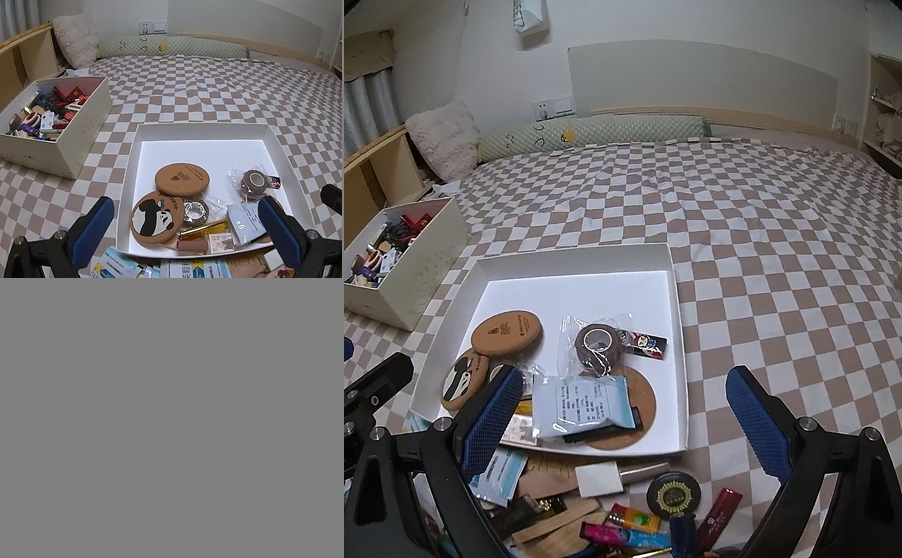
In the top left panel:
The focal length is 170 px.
From where this photo was taken, how far away is the panda at x=156, y=220? Answer in mm. Digits only.
Answer: 241
Estimate the camera's range to the shallow white tray at x=203, y=132. Answer in mm. Digits only.
Answer: 392
How do the bagged brown tape roll at x=253, y=182 and the deep white box at x=79, y=136 compare, which is closer to the camera?
Answer: bagged brown tape roll
Along the viewing direction, how far away is the point at x=165, y=228? Answer in mm. Digits only.
Answer: 225
which is deeper the point at x=247, y=187 or the point at x=246, y=231
Answer: point at x=247, y=187
Has the point at x=163, y=173 got more than 200 mm of space between it and the camera? (yes/no)
Answer: Yes.
